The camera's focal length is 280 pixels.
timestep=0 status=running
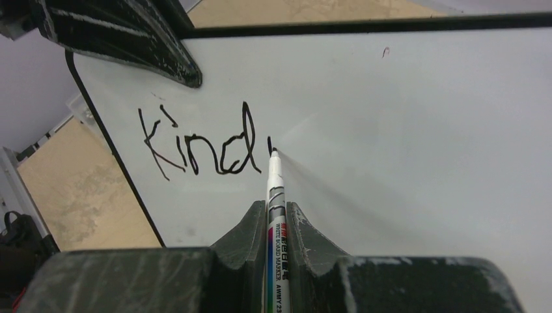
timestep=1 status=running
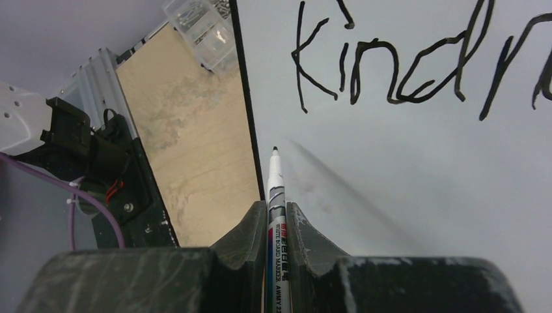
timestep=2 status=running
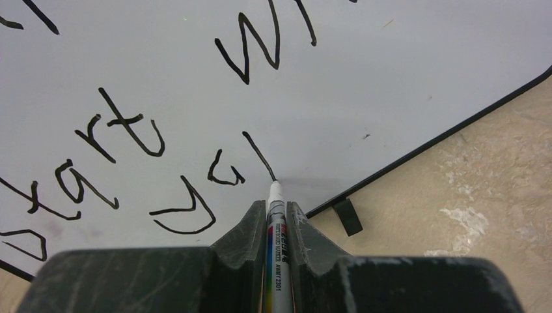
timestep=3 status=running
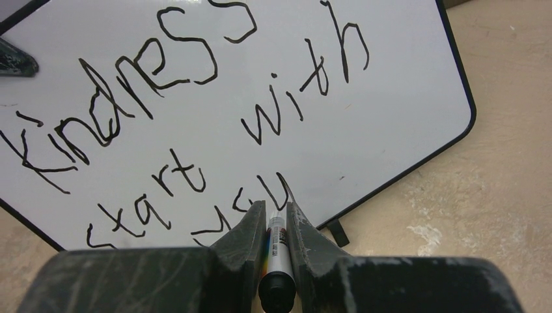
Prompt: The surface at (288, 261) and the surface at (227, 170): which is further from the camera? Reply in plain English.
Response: I think the surface at (227, 170).

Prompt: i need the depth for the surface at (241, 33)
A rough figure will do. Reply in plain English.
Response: About 22 cm.

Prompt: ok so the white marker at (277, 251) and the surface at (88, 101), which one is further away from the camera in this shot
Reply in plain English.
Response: My answer is the surface at (88, 101).

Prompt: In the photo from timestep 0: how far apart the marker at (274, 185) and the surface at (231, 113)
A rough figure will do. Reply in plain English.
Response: Somewhere around 6 cm.

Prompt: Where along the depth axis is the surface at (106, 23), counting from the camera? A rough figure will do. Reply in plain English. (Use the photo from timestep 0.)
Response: About 15 cm from the camera.

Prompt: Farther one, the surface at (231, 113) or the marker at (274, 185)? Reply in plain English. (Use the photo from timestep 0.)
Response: It would be the surface at (231, 113).

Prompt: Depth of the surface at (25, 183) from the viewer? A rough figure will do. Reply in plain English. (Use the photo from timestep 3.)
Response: Around 25 cm.

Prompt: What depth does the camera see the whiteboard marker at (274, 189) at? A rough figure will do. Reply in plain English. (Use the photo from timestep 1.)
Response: About 15 cm.

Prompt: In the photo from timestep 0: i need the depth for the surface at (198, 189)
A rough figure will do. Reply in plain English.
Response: 24 cm.

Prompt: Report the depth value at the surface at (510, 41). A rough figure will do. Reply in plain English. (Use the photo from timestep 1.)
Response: About 13 cm.

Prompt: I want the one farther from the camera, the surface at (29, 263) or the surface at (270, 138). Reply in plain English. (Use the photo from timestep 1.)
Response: My answer is the surface at (29, 263).

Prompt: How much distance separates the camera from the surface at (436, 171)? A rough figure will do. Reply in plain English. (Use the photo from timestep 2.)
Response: The camera is 23 cm from the surface at (436, 171).

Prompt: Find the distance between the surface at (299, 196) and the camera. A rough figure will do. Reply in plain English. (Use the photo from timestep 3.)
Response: Approximately 28 cm.

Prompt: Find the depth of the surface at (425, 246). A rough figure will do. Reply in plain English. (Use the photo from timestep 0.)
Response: Roughly 20 cm from the viewpoint.

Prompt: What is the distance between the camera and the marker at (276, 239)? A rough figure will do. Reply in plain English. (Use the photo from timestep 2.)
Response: Looks like 11 cm.

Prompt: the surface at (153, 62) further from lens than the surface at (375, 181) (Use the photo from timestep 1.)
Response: yes

